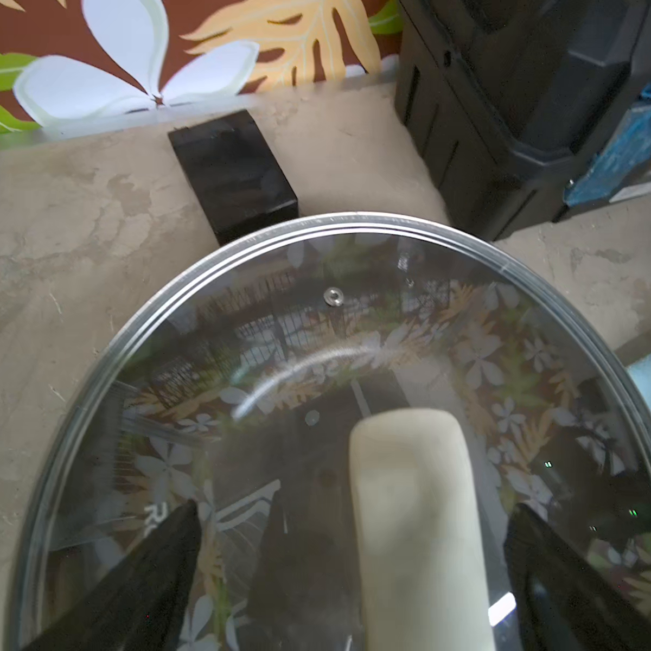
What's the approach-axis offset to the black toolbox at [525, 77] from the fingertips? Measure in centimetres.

19.4

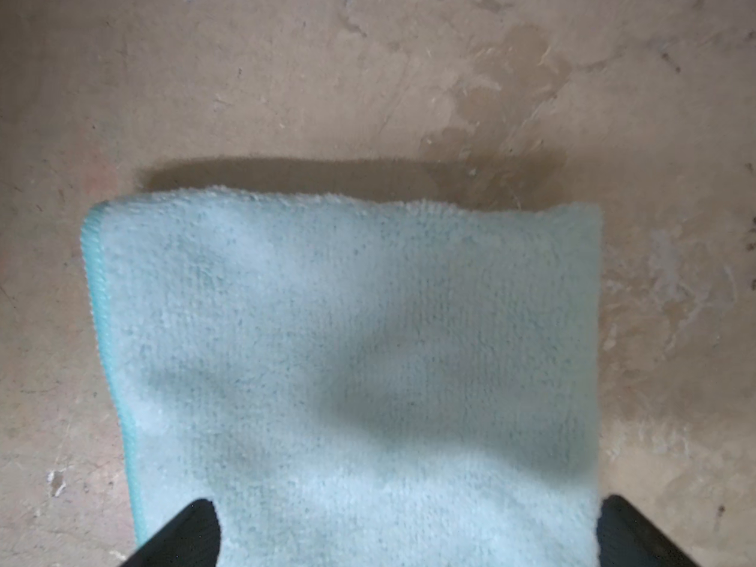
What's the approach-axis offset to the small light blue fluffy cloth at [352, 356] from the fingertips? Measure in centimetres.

4.0

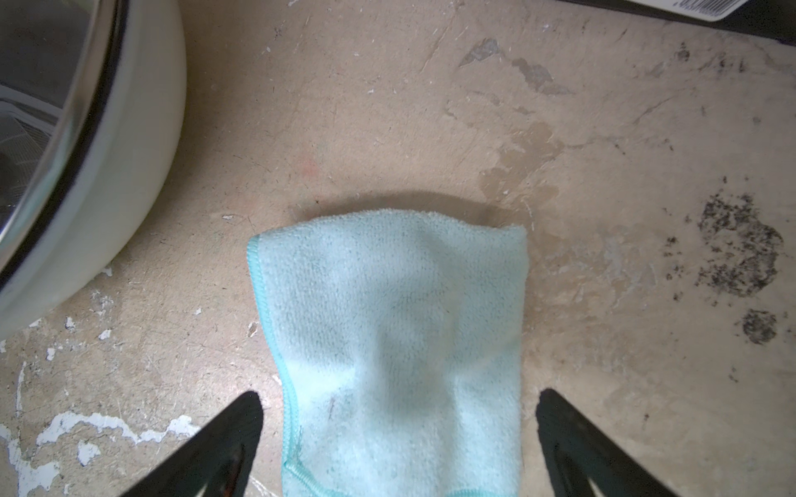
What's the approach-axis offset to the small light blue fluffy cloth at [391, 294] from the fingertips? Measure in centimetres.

5.7

